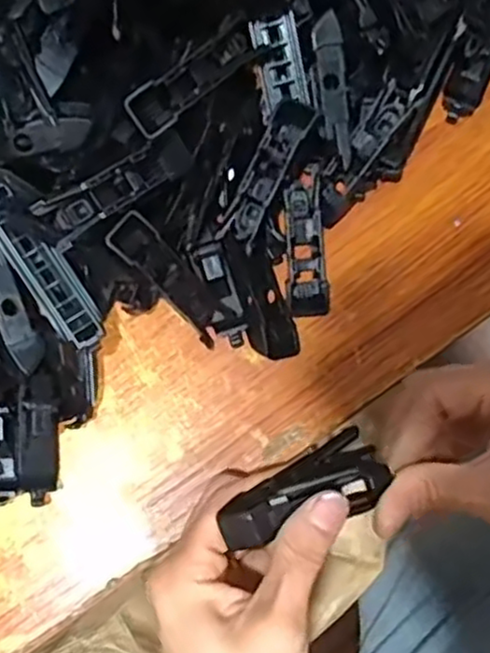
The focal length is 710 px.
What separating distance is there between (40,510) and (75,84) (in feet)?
0.604

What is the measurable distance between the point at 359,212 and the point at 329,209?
0.58 inches

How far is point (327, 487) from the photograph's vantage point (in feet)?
0.851

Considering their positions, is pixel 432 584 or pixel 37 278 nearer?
pixel 37 278

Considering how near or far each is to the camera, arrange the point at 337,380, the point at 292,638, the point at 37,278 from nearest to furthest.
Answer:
1. the point at 292,638
2. the point at 37,278
3. the point at 337,380

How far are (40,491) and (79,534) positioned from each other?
27 mm

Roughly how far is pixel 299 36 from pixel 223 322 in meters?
0.130

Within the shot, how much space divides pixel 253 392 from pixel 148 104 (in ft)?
0.441

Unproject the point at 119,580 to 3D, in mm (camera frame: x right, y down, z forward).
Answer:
(-56, 115, 310)

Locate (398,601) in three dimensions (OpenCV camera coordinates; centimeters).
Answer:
(9.8, 17.7, 44.4)

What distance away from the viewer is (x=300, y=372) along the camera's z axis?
12.97 inches

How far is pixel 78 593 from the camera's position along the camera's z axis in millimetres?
305

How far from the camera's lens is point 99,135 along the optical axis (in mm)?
298

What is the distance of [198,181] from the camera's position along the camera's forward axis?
324mm

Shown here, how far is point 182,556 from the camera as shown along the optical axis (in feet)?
0.844

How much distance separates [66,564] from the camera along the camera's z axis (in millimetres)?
307

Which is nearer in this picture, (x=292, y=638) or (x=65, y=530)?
(x=292, y=638)

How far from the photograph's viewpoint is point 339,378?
0.330 m

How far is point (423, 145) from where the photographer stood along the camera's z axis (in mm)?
357

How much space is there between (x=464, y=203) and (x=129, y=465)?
0.669 feet

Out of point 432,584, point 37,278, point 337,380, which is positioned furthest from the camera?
point 432,584

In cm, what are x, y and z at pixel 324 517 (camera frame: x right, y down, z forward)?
(2.9, 7.1, 25.7)
